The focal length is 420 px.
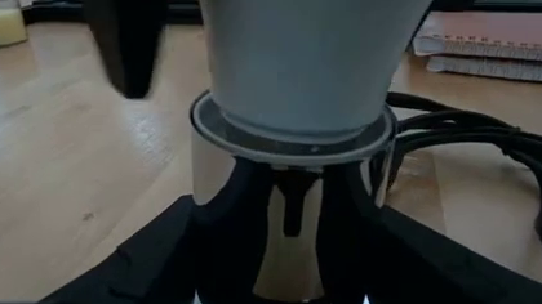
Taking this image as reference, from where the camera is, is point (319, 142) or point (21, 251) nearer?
point (319, 142)

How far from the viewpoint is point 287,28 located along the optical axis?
0.199 ft

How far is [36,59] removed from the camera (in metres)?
0.371

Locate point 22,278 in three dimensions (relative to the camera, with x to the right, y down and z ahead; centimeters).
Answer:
(-8.8, 4.5, 14.1)

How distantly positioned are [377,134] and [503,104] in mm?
233

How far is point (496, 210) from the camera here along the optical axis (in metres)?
0.178

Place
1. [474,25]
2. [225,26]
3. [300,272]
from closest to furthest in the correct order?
[225,26]
[300,272]
[474,25]

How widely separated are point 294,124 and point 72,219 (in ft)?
0.444

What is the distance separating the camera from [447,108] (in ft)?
0.701

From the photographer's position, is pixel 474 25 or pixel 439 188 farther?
pixel 474 25

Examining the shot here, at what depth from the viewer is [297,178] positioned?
0.244 ft

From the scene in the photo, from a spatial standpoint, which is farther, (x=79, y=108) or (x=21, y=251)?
(x=79, y=108)

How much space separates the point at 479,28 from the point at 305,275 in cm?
33.9

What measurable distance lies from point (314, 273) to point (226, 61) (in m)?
0.046

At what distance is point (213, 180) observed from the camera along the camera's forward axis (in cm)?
7.8

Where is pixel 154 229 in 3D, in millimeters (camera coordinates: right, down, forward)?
(-23, 15, 81)

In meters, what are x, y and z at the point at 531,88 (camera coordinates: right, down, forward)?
(0.177, -0.044, 0.297)

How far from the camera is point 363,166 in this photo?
0.076m

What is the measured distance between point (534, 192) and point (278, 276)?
153 millimetres

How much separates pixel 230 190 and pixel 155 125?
0.604 feet

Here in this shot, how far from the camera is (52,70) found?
0.344 m

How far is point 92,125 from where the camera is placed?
249 millimetres

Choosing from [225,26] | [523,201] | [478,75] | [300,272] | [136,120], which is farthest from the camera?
[478,75]
